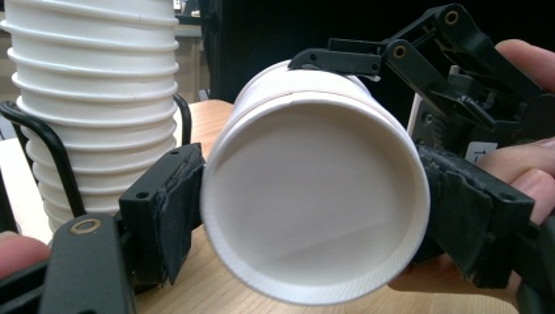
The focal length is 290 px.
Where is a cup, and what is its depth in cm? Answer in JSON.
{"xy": [313, 196], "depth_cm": 7.8}
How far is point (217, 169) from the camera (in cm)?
7.7
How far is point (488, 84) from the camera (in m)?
0.12
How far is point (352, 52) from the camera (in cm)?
11.9
